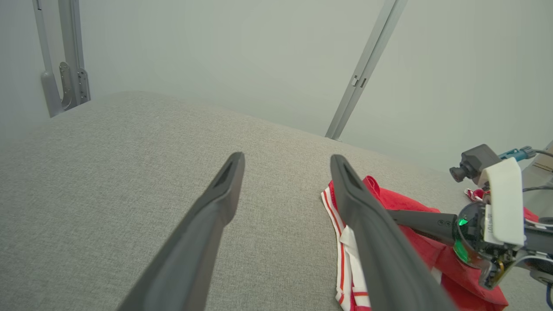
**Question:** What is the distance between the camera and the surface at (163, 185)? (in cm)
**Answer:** Its depth is about 26 cm.

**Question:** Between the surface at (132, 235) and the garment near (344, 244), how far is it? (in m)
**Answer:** 0.23 m or so.

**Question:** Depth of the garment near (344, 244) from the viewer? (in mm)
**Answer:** That's 264 mm.

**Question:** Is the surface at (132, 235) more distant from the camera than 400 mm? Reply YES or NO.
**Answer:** NO

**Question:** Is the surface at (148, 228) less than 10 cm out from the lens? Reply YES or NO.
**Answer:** NO

